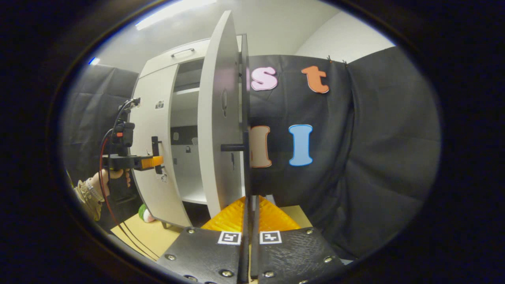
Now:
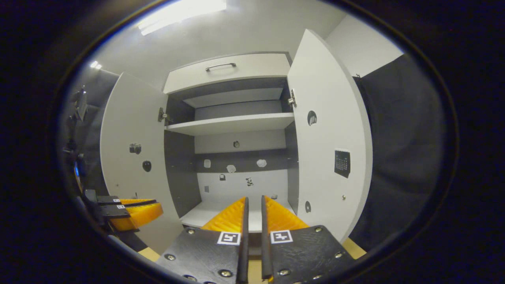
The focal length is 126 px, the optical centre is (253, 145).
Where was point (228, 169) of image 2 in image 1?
[192, 142]
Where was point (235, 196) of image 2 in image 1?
[200, 169]
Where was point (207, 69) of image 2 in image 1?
[172, 55]
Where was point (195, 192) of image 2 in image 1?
hidden
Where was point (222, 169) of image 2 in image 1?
[188, 141]
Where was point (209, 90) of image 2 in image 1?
hidden
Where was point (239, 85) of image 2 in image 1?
[196, 64]
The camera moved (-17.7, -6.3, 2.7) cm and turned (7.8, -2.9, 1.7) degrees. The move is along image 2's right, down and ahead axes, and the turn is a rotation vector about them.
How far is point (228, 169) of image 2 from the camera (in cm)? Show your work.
Same point in image 1: (192, 142)
Lens distortion: too large to triangulate
Estimated depth ≈ 63.5 cm
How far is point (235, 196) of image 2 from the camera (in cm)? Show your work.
Same point in image 1: (200, 169)
Lens distortion: too large to triangulate
Estimated depth ≈ 62.7 cm
